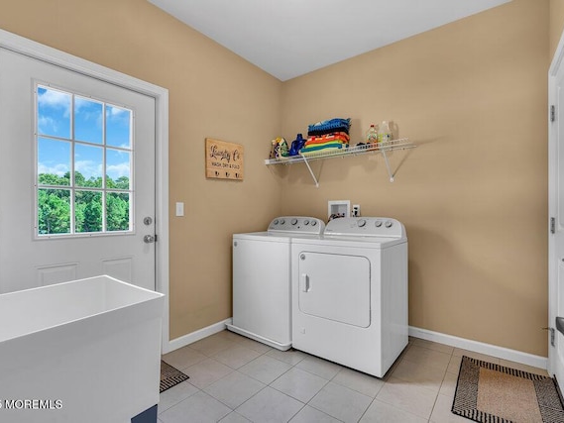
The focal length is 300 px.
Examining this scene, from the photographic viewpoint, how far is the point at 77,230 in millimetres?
1861

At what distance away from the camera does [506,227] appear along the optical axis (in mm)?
2159

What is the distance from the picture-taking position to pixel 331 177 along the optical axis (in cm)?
301

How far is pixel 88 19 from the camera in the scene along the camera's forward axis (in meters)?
1.87

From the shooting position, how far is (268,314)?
8.11 ft

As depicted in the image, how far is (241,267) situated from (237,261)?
77 mm

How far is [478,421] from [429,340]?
96 centimetres

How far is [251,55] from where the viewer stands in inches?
115

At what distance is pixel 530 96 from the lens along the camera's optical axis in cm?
208

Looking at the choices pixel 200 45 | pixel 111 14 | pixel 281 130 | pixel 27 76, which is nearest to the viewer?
pixel 27 76

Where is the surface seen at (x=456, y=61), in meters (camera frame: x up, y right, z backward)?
(1.19, 1.38, -2.36)

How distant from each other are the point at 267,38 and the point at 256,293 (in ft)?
7.31

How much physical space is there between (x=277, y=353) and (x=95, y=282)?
1616 millimetres

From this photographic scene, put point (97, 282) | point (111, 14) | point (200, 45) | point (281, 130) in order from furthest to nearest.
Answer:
point (281, 130)
point (200, 45)
point (111, 14)
point (97, 282)

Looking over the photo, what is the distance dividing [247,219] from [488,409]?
2251 millimetres

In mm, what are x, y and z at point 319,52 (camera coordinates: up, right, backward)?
(1509, 358, -2833)

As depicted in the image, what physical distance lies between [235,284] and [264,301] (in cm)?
37

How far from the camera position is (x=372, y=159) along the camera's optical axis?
9.03ft

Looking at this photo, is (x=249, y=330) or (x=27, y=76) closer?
(x=27, y=76)

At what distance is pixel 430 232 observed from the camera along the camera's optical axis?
247cm

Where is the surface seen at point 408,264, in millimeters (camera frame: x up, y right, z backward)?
(-453, 1092, -2565)

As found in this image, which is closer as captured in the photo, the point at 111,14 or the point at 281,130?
the point at 111,14

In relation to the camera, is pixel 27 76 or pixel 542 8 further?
pixel 542 8
